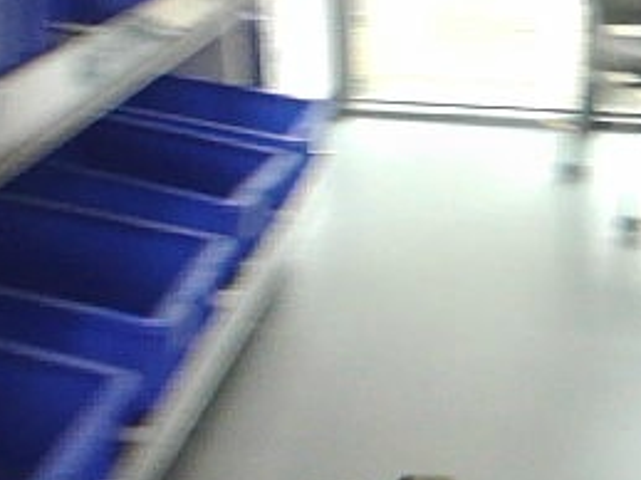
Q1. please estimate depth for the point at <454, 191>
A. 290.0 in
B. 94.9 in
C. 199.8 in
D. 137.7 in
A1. D

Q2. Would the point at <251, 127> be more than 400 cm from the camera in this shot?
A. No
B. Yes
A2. A

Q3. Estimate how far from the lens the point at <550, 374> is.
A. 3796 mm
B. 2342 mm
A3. B

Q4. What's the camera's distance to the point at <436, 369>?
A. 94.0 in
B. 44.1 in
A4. A

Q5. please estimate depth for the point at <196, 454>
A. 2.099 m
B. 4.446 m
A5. A

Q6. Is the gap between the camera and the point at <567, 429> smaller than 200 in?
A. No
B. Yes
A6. B

